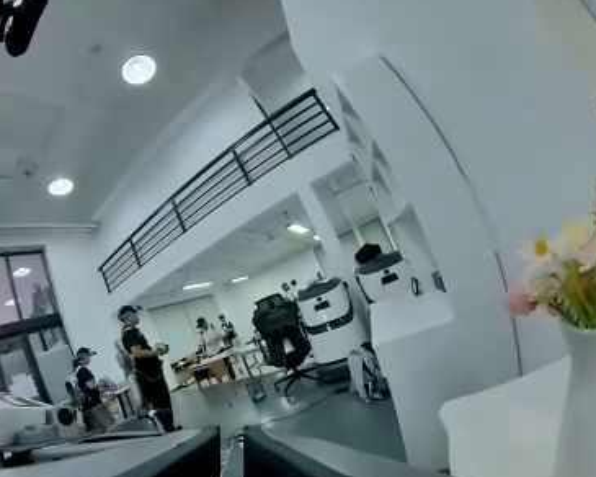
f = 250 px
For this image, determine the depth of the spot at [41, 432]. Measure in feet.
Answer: About 0.3 ft.
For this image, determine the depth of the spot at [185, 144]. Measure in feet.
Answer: About 13.9 ft.
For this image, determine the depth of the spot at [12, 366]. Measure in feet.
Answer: About 7.0 ft.
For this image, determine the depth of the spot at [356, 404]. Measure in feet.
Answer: About 6.1 ft.
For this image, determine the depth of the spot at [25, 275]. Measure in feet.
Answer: About 10.7 ft.
